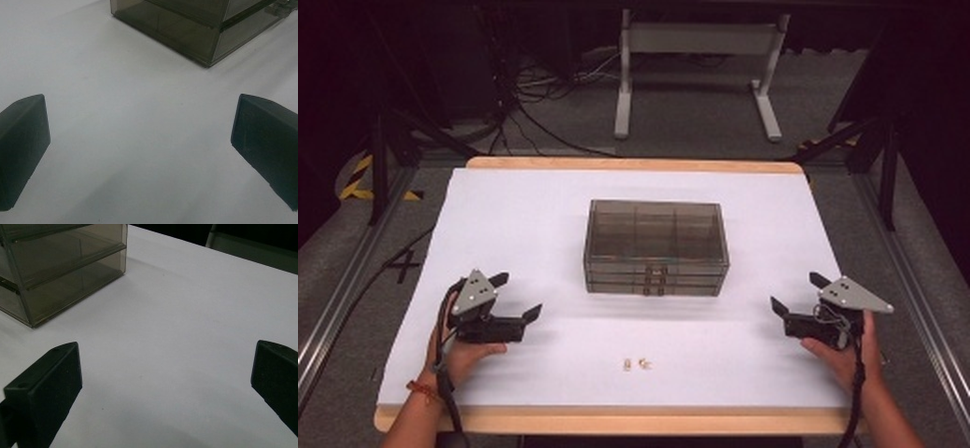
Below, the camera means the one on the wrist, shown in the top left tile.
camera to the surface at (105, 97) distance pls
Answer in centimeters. That's 16.6 cm.
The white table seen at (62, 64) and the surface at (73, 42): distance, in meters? Best guess: 0.037 m.
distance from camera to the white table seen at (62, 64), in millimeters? Close to 191 mm.
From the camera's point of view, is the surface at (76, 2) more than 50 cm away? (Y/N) N
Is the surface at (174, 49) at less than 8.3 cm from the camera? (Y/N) N
